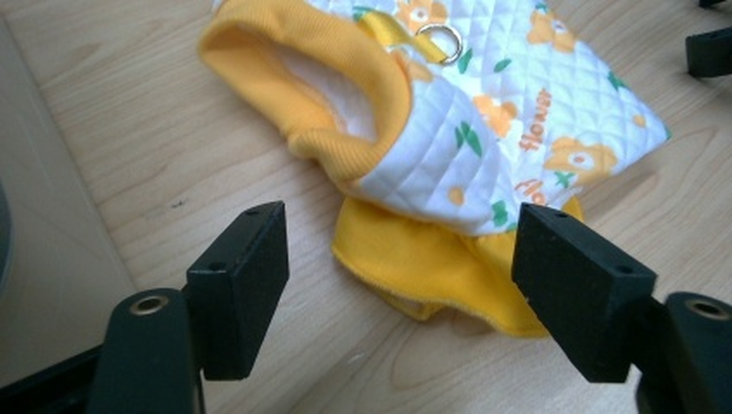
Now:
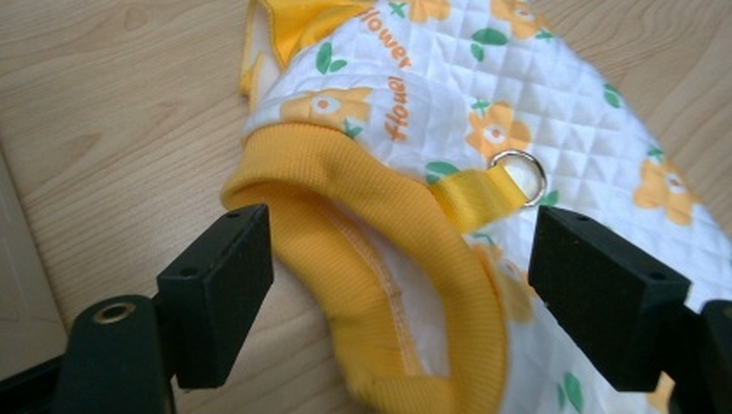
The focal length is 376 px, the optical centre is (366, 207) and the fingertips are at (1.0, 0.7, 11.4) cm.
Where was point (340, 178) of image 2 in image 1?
[287, 22]
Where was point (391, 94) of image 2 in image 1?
out of view
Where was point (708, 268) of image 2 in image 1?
[589, 79]
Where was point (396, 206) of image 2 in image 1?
[330, 35]
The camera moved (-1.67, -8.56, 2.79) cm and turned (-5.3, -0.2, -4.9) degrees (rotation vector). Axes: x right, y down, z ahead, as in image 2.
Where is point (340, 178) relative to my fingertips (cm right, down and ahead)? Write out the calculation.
Same point in image 1: (287, 22)
Lens distortion: small
With the camera's turn undone = (287, 22) rotated by (5.3, 0.2, 4.9) degrees = (303, -30)
Parallax in y = -30 - 178 = -208 px
Pixels from centre = -30 - 207 = -237 px
Depth = (focal length * move down - pixels from centre * move ahead) / parallax = (376 * (-8.56) - (-237) * 2.79) / (-208) = (-3218.56 - (-661.23)) / (-208) = -2557.33 / (-208) = 12.3 cm
Right of the camera = (x - centre x) * depth / focal length = (340 - 366) * 12.3 / 376 = -0.9 cm
Down from the camera = (y - centre y) * depth / focal length = (178 - 207) * 12.3 / 376 = -0.9 cm
From the fingertips = (right, down, depth) - fingertips = (-0.9, -0.9, 12.3) - (1.0, 0.7, 11.4) = (-1.9, -1.6, 0.9) cm
Between the fingers? maybe
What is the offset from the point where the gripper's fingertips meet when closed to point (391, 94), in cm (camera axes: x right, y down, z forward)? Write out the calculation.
Same point in image 1: out of view, so can't triangulate
Depth by eye: about 13.4 cm
Right of the camera = (x - centre x) * depth / focal length = (391 - 366) * 13.4 / 376 = 0.9 cm
Down from the camera = (y - centre y) * depth / focal length = (94 - 207) * 13.4 / 376 = -4.0 cm
From the fingertips = (right, down, depth) - fingertips = (0.9, -4.0, 13.4) - (1.0, 0.7, 11.4) = (-0.1, -4.7, 2.0) cm
Between the fingers? no
